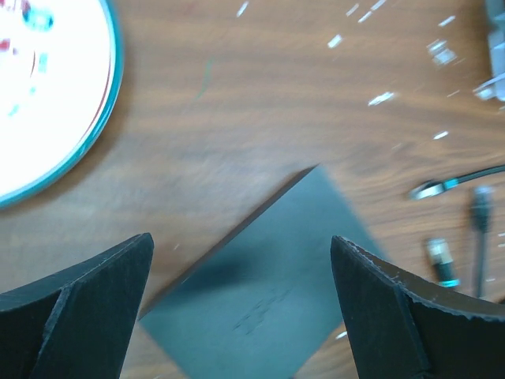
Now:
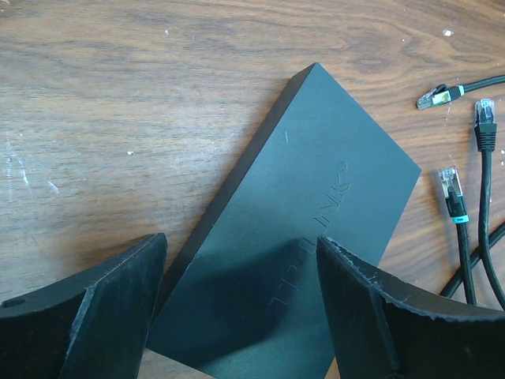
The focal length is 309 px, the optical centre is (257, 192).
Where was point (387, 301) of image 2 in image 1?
on the gripper
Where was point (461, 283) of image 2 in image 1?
hidden
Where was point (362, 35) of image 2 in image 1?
[357, 147]
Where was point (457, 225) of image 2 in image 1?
hidden
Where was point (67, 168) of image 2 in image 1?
hidden
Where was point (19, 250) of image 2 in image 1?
hidden
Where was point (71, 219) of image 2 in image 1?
hidden
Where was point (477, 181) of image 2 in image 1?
[474, 262]
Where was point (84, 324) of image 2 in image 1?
on the gripper
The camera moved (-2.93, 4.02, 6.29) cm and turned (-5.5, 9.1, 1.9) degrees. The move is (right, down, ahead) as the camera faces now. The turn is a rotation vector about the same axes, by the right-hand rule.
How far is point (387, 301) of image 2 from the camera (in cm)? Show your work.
In image 1: it moves with the camera, so can't triangulate
Depth by eye ≈ 7.4 cm
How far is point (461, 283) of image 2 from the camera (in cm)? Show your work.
In image 1: hidden, so can't triangulate
Depth by eye ≈ 25.2 cm
